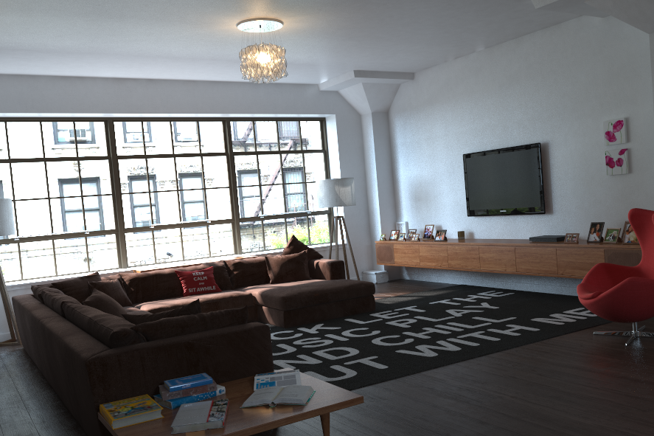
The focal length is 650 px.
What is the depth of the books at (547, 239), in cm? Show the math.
Opposite edges: (529, 238), (564, 239)
Real span: about 39.7 cm
Span in pixels = sqrt((564 - 529)^2 + (239 - 238)^2) = 35 px
Depth = focal length * real span / span in pixels = 650 * 39.7 / 35 = 737.3 cm
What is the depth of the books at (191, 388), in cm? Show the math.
Opposite edges: (159, 392), (214, 381)
Real span: about 29.9 cm
Span in pixels = sqrt((214 - 159)^2 + (392 - 381)^2) = 56 px
Depth = focal length * real span / span in pixels = 650 * 29.9 / 56 = 347.1 cm
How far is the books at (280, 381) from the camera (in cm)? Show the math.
Opposite edges: (254, 382), (300, 376)
Real span: about 26.5 cm
Span in pixels = sqrt((300 - 254)^2 + (382 - 376)^2) = 46 px
Depth = focal length * real span / span in pixels = 650 * 26.5 / 46 = 374.5 cm
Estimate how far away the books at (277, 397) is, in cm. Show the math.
Opposite edges: (248, 398), (313, 394)
Real span: about 33.7 cm
Span in pixels = sqrt((313 - 248)^2 + (398 - 394)^2) = 65 px
Depth = focal length * real span / span in pixels = 650 * 33.7 / 65 = 337.0 cm
